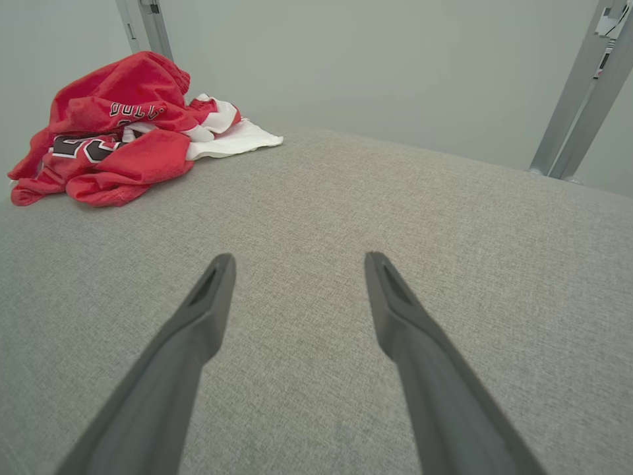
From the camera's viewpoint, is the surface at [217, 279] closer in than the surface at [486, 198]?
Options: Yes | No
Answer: Yes
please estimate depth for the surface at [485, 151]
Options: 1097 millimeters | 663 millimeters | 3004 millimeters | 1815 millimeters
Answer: 663 millimeters
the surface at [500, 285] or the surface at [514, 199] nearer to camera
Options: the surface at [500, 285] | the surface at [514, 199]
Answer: the surface at [500, 285]
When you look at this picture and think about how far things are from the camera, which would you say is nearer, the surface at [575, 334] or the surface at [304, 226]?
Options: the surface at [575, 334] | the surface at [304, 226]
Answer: the surface at [575, 334]
